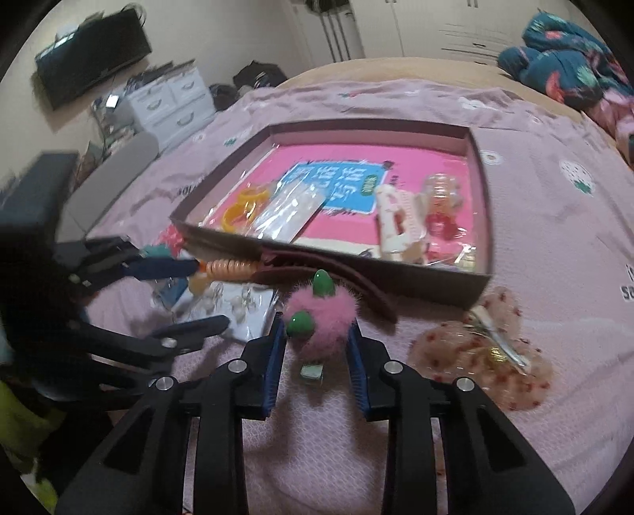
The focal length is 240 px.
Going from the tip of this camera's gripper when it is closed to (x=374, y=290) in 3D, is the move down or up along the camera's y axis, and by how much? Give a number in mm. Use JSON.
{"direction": "up", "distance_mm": 19}

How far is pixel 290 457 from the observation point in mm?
105

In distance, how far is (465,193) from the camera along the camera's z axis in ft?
0.67

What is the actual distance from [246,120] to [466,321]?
1.961 ft

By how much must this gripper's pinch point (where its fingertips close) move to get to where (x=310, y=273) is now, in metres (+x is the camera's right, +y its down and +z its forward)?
(-0.004, -0.028, 0.026)

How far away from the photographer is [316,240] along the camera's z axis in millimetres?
210

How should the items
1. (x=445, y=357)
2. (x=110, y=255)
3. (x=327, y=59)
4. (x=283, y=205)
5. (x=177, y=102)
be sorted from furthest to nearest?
(x=327, y=59), (x=177, y=102), (x=283, y=205), (x=110, y=255), (x=445, y=357)

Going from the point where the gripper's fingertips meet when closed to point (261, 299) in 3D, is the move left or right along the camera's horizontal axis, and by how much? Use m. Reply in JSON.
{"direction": "left", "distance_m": 0.039}

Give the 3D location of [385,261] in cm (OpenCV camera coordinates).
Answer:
(4.1, 0.1, 13.6)

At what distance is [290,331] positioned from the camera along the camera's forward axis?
0.334 feet

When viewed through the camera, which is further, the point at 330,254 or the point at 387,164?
the point at 387,164

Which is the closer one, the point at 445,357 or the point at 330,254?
the point at 445,357

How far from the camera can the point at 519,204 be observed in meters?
0.17

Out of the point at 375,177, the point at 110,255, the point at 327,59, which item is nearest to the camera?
the point at 110,255

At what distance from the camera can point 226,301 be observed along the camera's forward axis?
0.18 metres

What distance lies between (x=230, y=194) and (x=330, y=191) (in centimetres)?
14.0

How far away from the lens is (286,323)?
0.349ft

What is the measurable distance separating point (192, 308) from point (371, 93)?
1.731ft

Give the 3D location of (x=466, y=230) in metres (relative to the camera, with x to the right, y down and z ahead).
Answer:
(0.128, -0.025, 0.175)

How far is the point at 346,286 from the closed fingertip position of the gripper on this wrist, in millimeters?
34

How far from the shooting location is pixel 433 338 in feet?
0.37

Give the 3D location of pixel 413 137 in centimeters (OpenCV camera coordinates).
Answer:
(12.7, -15.8, 26.6)

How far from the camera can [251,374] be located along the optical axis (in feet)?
0.24

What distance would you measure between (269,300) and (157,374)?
91 millimetres

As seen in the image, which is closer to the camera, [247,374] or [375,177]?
[247,374]

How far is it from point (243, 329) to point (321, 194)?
14.9cm

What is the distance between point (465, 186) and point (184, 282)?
0.30m
